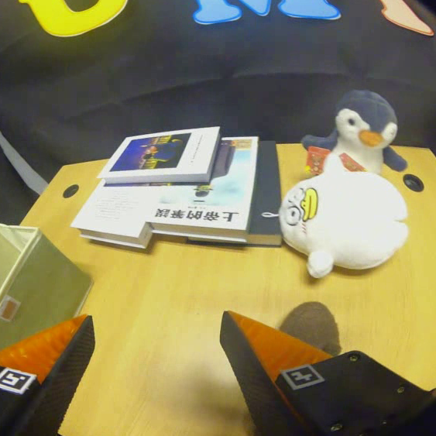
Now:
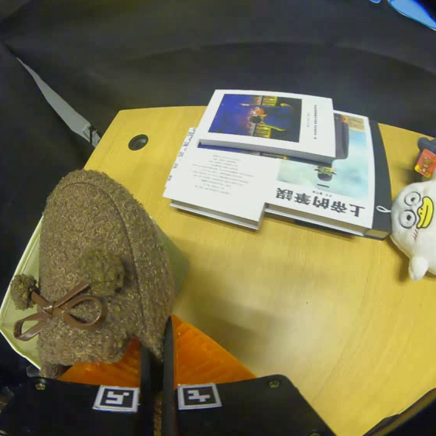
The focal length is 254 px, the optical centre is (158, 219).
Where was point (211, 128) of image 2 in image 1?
[112, 168]
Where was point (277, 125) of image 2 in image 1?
[163, 157]
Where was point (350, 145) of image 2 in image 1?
[233, 163]
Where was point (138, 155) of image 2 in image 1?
[68, 201]
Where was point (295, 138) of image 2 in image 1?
[174, 164]
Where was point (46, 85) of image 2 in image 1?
[6, 142]
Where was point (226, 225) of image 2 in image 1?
[124, 250]
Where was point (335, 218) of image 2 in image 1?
[208, 226]
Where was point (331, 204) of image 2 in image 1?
[204, 215]
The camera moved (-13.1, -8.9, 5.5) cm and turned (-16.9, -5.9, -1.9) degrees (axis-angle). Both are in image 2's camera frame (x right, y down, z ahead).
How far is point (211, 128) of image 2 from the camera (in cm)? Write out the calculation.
Same point in image 1: (112, 168)
Lens distortion: too large to triangulate
Estimated depth ≈ 41.3 cm
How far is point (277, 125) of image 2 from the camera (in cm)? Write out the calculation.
Same point in image 1: (163, 157)
Lens distortion: too large to triangulate
Estimated depth ≈ 35.8 cm
